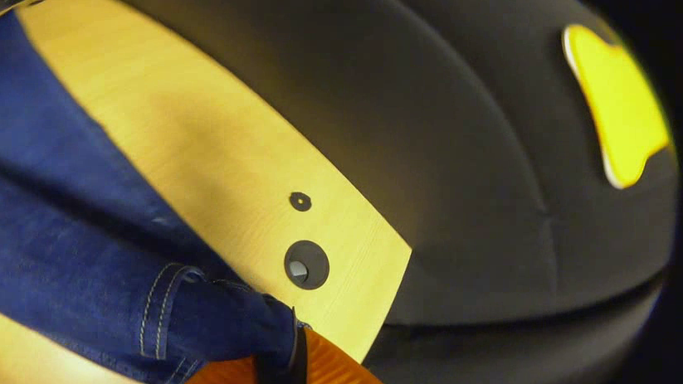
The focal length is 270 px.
Prompt: Guess how far point <132, 136> is from the lens.
A. 0.278 m
B. 0.190 m
Response: B

Prompt: Distance of point <271, 88> from the lens?
A. 0.068 m
B. 0.144 m
C. 0.639 m
D. 0.303 m
Response: D

Prompt: Which is further into the scene, point <153, 272> or point <309, 210>?
A. point <309, 210>
B. point <153, 272>
Response: A

Prompt: Could you work out the distance between point <178, 225> and point <132, 136>?
A. 0.053 m
B. 0.025 m
C. 0.012 m
D. 0.113 m
Response: D

Prompt: Could you check which is nearer to the camera, point <220, 39> or point <435, 62>?
A. point <435, 62>
B. point <220, 39>
Response: A

